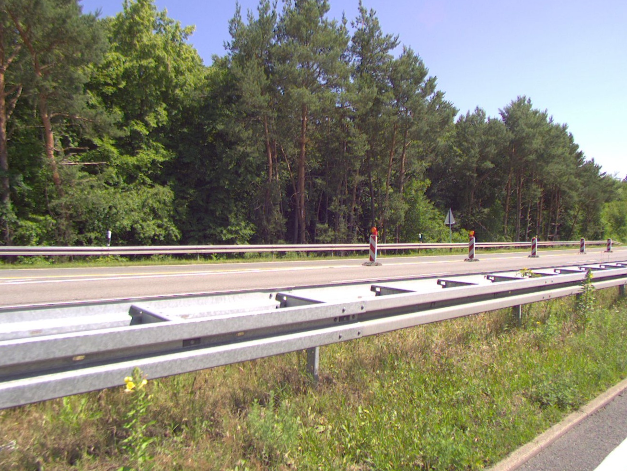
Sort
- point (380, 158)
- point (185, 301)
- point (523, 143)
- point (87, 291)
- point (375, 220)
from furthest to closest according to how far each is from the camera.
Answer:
point (523, 143), point (380, 158), point (375, 220), point (87, 291), point (185, 301)

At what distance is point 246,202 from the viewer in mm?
30115

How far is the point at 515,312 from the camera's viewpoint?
6.63 meters

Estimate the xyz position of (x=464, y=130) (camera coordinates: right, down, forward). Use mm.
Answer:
(14584, -9864, 47816)

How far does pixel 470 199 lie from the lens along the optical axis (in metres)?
50.9

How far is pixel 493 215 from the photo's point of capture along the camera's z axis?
160 ft

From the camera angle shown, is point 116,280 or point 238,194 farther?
point 238,194

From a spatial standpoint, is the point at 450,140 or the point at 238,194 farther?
the point at 450,140

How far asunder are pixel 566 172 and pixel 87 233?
49.3m

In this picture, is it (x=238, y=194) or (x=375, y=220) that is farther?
(x=375, y=220)

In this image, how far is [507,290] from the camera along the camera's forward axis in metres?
5.74

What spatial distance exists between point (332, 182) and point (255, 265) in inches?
617

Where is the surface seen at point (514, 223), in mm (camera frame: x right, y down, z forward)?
(24412, -1341, 60487)

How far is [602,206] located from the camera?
258ft

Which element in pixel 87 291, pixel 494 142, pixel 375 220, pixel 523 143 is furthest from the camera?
pixel 523 143

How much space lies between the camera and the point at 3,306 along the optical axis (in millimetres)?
6786

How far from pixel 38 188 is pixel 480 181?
40.3 metres

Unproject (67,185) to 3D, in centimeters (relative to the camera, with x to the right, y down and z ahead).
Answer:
(-1198, -236, 2230)

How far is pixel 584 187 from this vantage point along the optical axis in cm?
6905

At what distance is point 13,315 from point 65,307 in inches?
32.8

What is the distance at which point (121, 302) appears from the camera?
7.51 meters

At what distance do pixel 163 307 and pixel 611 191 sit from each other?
83.0 m

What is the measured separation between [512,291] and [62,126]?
1031 inches
